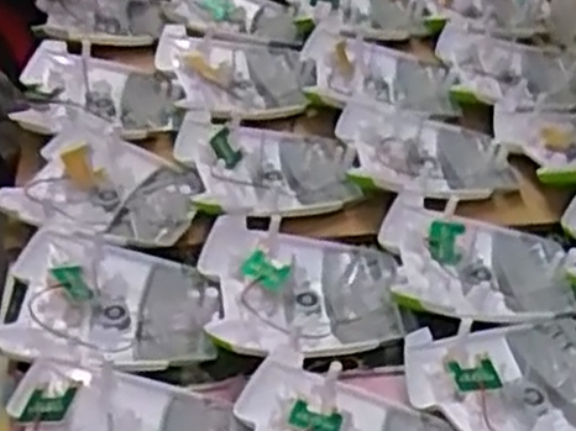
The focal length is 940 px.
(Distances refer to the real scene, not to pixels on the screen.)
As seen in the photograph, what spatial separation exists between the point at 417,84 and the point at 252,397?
0.32 m

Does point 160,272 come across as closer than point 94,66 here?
Yes

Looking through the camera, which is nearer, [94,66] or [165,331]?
[165,331]

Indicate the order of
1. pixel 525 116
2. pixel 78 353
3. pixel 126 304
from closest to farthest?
pixel 78 353 < pixel 126 304 < pixel 525 116

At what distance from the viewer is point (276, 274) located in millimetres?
511

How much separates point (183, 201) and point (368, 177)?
11.1 cm

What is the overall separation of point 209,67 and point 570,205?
0.27m

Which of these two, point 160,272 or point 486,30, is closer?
point 160,272

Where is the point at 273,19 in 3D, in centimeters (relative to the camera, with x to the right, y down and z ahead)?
(-1.1, -15.3, 74.7)

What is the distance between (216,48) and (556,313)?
326mm

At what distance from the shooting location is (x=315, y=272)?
0.52 metres

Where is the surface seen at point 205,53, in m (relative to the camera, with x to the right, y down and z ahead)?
(-0.058, -0.115, 0.683)

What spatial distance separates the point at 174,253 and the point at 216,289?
4.8 centimetres

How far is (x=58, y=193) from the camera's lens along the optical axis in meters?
0.56

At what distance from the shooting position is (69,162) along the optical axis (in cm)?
57.2

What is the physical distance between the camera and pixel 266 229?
1.724 ft

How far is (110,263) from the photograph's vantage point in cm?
52.3

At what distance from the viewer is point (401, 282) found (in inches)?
19.51

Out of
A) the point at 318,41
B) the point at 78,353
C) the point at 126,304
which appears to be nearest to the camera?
the point at 78,353

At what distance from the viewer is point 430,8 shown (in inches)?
29.50

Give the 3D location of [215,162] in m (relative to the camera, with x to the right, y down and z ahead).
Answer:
(-0.044, -0.032, 0.582)

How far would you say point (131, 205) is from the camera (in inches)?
21.67

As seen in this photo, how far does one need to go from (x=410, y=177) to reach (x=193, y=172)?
132 mm
